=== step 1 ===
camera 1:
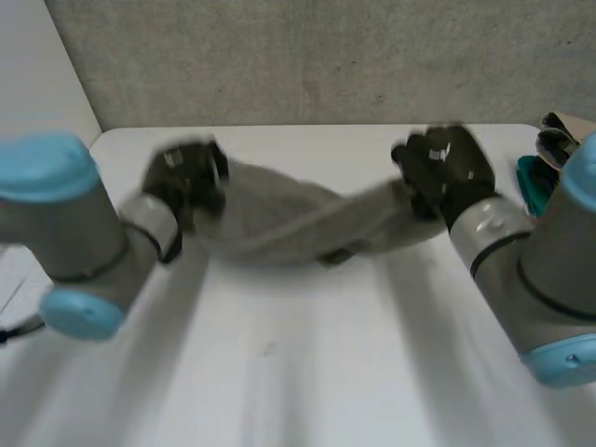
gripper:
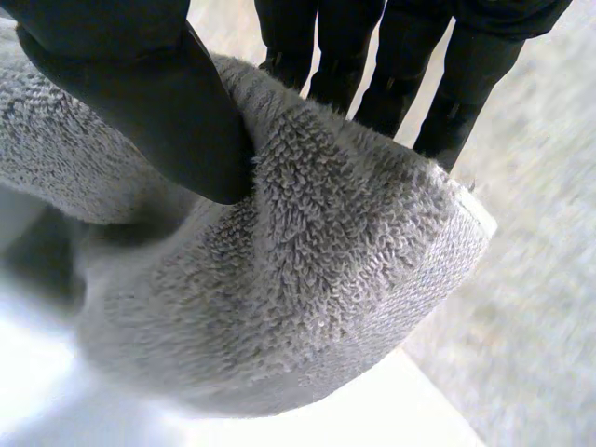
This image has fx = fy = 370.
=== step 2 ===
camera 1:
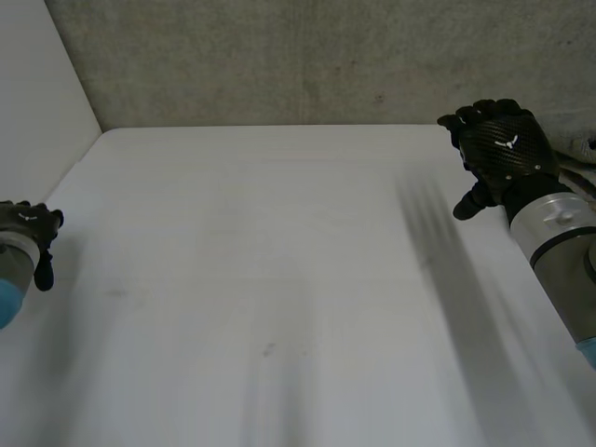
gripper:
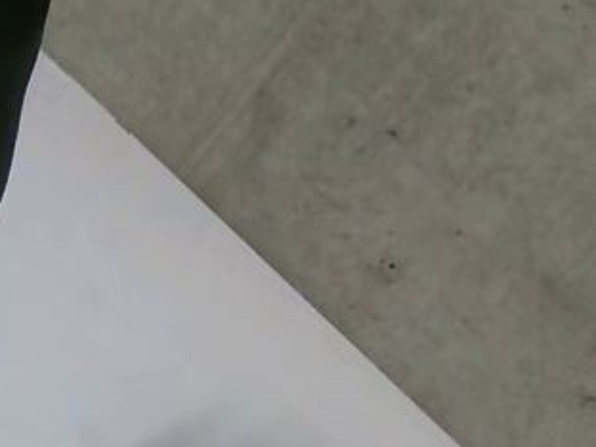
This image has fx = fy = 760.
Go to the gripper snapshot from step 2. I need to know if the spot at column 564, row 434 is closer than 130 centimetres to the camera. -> Yes
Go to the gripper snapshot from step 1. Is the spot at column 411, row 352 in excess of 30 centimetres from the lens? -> Yes
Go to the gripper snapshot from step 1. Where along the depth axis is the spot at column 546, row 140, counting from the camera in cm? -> Looks like 55.8 centimetres.
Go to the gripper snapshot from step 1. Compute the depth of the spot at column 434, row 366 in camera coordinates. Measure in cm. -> The spot at column 434, row 366 sits about 63.2 centimetres away.
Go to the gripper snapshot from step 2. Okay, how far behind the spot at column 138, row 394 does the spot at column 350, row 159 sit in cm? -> It's 26.4 centimetres farther away.
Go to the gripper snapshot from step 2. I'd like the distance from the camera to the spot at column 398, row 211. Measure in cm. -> 66.6 centimetres or so.
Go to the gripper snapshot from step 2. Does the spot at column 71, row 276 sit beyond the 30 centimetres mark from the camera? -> Yes
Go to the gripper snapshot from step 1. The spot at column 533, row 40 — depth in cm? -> 55.9 centimetres from the camera.
